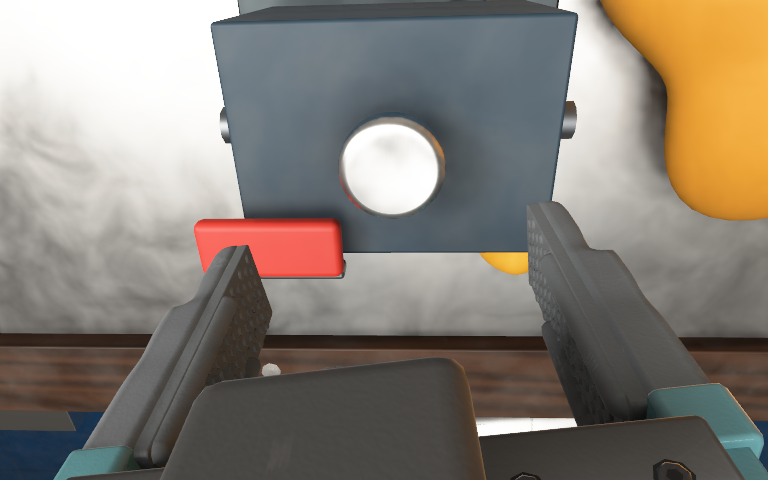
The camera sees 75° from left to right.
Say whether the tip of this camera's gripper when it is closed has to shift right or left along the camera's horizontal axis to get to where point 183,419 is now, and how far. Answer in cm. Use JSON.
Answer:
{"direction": "left", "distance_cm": 4.2}

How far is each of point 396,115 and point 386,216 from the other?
42 millimetres

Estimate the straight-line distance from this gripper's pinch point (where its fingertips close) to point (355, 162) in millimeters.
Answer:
57

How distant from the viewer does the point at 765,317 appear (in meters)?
0.412

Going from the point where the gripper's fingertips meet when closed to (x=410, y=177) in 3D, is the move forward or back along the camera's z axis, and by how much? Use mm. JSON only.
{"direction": "forward", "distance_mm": 42}

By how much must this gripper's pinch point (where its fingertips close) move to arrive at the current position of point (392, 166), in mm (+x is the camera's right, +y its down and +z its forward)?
(1, -36, 40)

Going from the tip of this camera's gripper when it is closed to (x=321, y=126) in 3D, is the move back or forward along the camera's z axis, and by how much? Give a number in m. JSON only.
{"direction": "forward", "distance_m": 0.064}

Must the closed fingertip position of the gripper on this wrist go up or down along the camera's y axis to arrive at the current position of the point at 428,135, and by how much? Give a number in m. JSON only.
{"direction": "up", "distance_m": 0.048}

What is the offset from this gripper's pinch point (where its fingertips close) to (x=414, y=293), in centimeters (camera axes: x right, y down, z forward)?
(2.3, 3.8, 25.8)

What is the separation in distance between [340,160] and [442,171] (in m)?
0.041

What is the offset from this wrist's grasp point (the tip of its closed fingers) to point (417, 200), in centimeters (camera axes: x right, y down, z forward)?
(1.2, -2.3, 4.7)

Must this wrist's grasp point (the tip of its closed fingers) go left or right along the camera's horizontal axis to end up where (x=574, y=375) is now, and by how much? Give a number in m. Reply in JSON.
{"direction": "right", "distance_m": 0.042}

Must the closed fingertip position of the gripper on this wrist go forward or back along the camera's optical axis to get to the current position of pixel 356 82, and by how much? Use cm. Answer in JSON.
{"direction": "forward", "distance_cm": 5.4}

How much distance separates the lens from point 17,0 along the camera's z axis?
12.63 inches

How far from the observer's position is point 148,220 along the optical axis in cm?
39.4

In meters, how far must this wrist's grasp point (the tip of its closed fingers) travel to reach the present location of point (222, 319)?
0.056

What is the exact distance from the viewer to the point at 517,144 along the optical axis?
0.222m

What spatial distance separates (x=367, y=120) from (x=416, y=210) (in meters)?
0.042

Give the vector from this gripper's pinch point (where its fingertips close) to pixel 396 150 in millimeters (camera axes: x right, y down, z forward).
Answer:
(3, -42, 37)

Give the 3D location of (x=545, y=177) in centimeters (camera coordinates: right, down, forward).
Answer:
(7.5, -2.9, 22.9)
